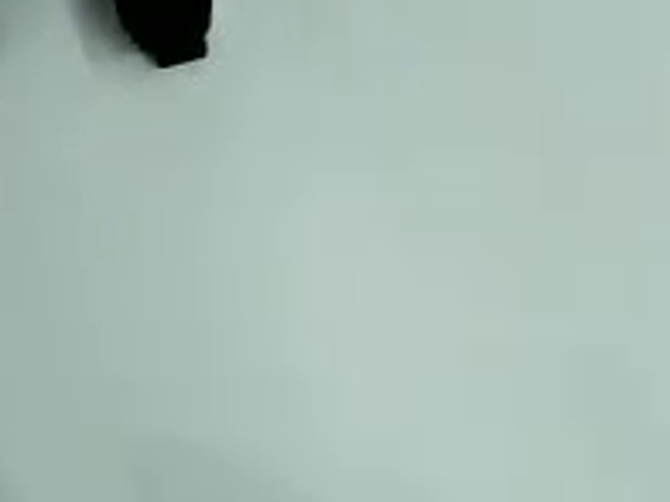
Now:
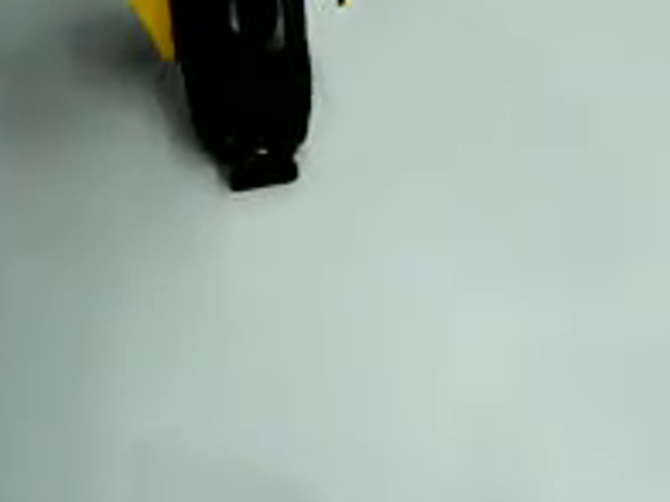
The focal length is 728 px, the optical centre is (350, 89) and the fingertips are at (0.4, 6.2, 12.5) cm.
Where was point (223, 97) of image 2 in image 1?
[150, 14]
